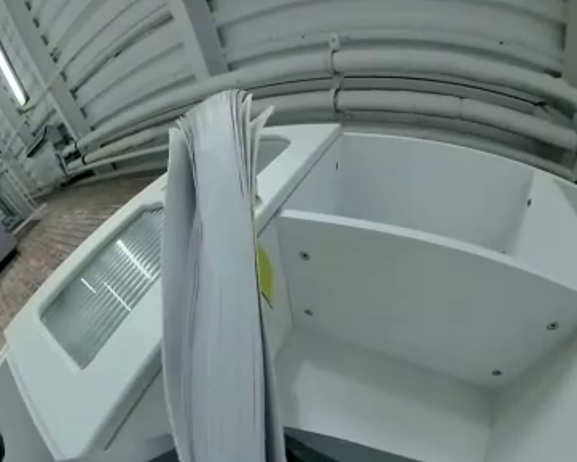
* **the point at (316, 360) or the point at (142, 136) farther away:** the point at (142, 136)
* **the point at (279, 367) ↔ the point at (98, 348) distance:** 11.8 inches
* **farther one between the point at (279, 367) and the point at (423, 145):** the point at (423, 145)
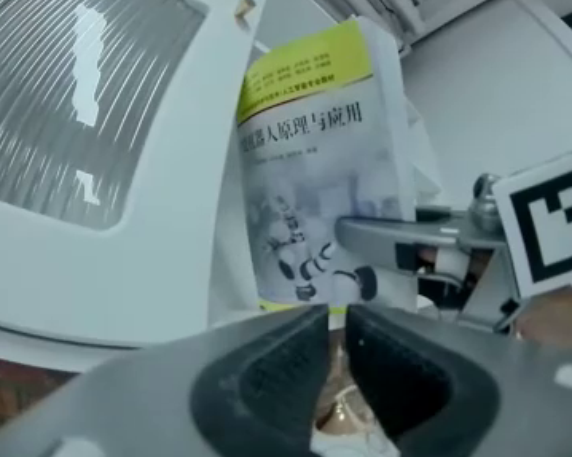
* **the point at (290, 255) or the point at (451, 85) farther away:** the point at (451, 85)
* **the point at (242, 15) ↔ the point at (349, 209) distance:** 10.1 inches
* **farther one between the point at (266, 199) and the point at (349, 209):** the point at (266, 199)
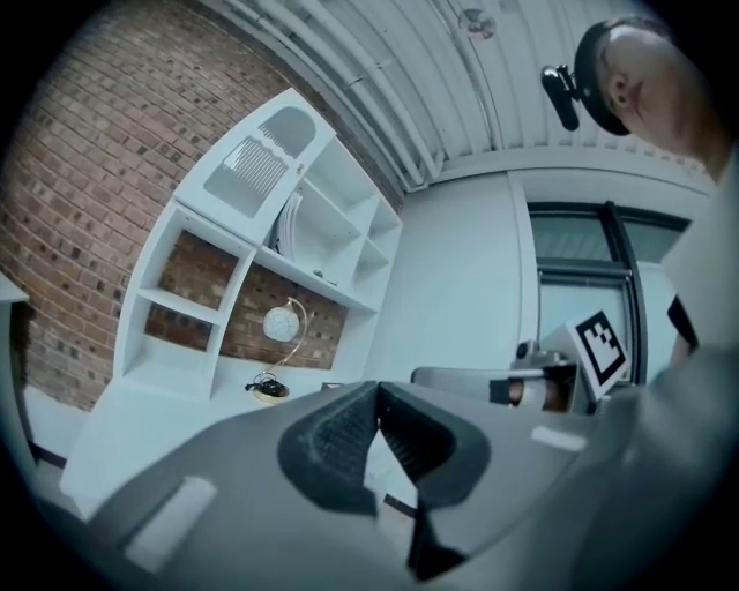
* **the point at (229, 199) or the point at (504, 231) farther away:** the point at (504, 231)
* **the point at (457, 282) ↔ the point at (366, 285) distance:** 24.1 inches
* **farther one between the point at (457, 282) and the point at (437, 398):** the point at (457, 282)
